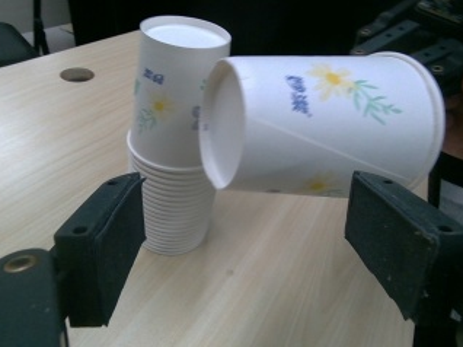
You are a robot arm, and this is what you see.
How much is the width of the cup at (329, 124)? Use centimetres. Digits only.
5.9
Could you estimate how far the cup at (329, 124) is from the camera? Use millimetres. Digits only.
119
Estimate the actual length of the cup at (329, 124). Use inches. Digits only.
4.1
